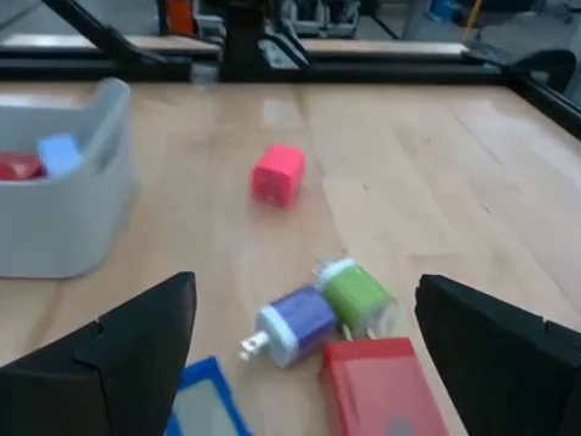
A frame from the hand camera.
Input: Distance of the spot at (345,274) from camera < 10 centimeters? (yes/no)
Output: No
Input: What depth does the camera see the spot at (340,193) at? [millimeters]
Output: 334 millimeters
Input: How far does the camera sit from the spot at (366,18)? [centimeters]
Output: 340.0 centimeters
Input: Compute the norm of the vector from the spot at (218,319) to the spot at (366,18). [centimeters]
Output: 369.4 centimeters
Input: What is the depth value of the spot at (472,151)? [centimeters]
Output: 40.3 centimeters
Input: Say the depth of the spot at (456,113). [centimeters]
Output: 46.9 centimeters
